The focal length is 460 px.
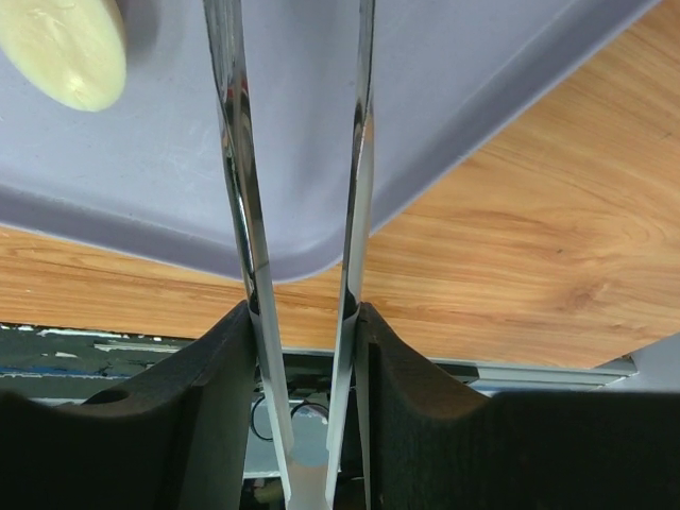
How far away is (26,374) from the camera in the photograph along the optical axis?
29.2cm

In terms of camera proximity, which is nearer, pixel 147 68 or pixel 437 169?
pixel 147 68

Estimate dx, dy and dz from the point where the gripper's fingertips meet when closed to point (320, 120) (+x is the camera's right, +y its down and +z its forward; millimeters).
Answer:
(4, -63, 0)

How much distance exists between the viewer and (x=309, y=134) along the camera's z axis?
15.3 centimetres

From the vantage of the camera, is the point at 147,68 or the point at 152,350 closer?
the point at 147,68

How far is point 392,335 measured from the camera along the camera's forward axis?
11.2 centimetres

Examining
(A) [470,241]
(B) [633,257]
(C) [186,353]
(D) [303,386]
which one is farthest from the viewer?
(D) [303,386]

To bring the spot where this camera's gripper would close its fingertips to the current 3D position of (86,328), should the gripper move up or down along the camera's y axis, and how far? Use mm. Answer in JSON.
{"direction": "down", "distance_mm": 24}

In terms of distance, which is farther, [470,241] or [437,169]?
[470,241]

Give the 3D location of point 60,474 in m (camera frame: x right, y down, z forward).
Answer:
(-0.027, 0.021, 0.043)

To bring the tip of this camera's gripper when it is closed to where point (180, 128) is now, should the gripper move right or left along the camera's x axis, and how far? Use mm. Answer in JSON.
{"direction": "left", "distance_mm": 40}

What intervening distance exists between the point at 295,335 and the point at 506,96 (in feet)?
0.672

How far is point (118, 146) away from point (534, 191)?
0.167 metres

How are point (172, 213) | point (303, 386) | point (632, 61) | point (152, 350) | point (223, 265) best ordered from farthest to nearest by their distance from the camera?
1. point (303, 386)
2. point (152, 350)
3. point (223, 265)
4. point (172, 213)
5. point (632, 61)

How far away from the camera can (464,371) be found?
1.326 ft

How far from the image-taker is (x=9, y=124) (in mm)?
134

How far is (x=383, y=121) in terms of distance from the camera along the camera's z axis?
153 mm

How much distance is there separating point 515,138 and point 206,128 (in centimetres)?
11.2

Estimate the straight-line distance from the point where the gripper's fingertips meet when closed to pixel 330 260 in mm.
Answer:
56

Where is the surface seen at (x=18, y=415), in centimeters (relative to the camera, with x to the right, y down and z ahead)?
(-2.7, 1.3, 3.7)

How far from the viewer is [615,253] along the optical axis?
0.854 ft

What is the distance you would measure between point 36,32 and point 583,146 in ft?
0.599

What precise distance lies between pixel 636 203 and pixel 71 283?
273 millimetres

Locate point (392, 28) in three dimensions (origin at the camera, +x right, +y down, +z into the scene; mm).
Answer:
(14, -62, 125)

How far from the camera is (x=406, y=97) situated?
0.145 metres

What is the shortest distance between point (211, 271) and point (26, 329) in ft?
0.441

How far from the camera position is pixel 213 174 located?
0.163 meters
